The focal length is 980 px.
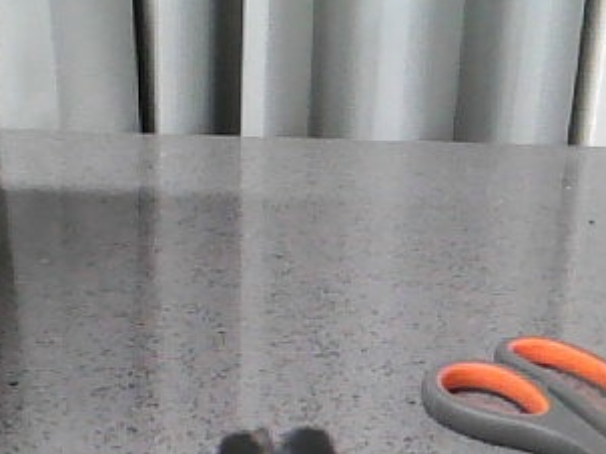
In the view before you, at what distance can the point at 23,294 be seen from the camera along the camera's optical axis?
440mm

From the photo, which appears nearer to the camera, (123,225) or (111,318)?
(111,318)

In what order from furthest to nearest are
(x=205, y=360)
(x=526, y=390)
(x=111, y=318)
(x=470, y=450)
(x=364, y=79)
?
(x=364, y=79) → (x=111, y=318) → (x=205, y=360) → (x=526, y=390) → (x=470, y=450)

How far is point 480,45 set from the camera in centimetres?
74.5

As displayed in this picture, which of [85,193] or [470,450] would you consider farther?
[85,193]

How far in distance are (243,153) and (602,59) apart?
272 millimetres

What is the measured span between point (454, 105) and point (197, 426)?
47.2 cm

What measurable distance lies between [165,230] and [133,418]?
20.4 cm

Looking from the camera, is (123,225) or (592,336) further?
(123,225)

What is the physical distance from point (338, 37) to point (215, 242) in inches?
10.95

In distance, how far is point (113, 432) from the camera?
33.2 cm

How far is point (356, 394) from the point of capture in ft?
1.201

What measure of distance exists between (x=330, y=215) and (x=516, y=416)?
0.251m

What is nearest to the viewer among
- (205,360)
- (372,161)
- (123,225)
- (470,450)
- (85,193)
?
(470,450)

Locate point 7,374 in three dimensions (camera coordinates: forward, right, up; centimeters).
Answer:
(36.9, -11.2, -5.6)

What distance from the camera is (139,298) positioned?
444 millimetres

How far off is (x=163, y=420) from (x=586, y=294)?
22.4 centimetres

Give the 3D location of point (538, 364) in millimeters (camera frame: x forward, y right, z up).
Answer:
(394, 94, -55)

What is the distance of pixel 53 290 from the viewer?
17.61 inches

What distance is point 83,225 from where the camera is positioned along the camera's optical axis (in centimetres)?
53.7

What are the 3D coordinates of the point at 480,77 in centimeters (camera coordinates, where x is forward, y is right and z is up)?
(75.3, 13.5, 11.4)

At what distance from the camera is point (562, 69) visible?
736mm

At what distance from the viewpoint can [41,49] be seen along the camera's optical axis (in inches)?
28.60
